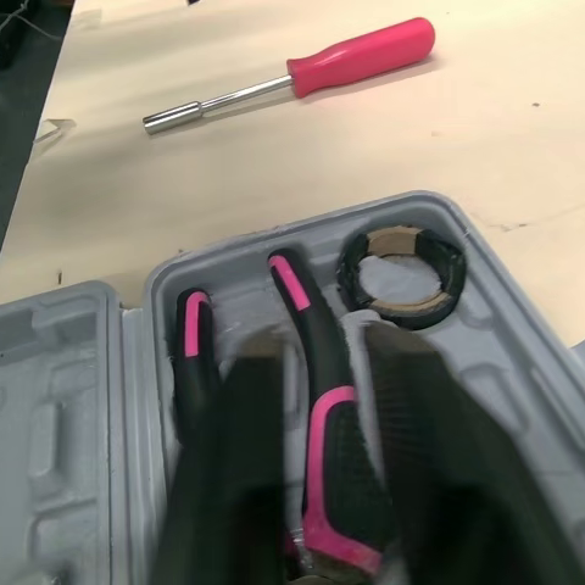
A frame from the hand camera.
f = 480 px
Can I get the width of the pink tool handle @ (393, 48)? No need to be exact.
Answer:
22 millimeters.
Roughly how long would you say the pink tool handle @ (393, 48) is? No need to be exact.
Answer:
85 millimeters.
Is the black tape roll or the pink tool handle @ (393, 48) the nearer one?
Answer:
The black tape roll.
